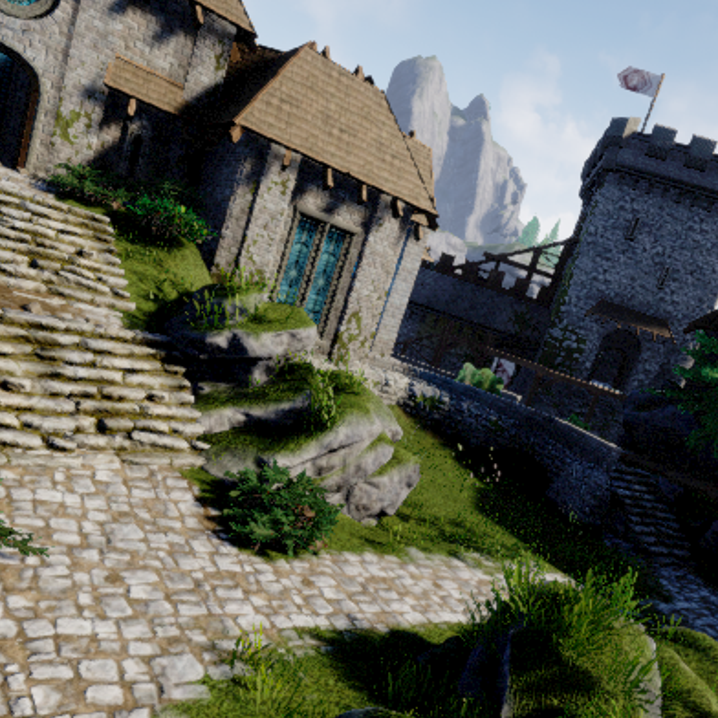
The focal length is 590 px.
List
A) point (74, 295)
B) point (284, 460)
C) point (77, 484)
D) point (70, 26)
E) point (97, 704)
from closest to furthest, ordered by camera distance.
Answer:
point (97, 704) → point (77, 484) → point (284, 460) → point (74, 295) → point (70, 26)

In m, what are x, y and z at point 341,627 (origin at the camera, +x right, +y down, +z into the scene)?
(-0.23, 3.65, 7.74)

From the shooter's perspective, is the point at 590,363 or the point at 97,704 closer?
the point at 97,704

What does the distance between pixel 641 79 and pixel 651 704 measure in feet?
145

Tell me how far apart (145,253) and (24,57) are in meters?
5.84

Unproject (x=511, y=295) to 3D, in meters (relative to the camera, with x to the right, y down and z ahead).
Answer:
(11.68, -4.68, 44.37)

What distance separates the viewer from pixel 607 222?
40141 mm

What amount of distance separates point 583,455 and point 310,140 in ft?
43.3

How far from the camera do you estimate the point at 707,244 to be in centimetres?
3886

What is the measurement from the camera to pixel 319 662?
22.3 ft

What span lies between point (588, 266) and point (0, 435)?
38996 mm

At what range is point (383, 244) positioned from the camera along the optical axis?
62.8ft

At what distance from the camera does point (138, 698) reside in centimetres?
533

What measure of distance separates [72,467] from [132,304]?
517 centimetres

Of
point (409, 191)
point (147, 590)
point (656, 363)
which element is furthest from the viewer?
point (656, 363)

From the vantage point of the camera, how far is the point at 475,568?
11.7 m

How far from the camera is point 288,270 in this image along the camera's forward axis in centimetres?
1807

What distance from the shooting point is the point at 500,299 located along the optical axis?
43.6 meters

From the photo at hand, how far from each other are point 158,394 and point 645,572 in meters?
13.0

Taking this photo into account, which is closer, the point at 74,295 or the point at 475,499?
the point at 74,295

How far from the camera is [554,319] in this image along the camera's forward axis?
136ft

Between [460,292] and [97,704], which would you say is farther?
[460,292]

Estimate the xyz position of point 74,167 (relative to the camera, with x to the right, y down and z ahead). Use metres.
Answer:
(-7.44, -4.97, 16.15)
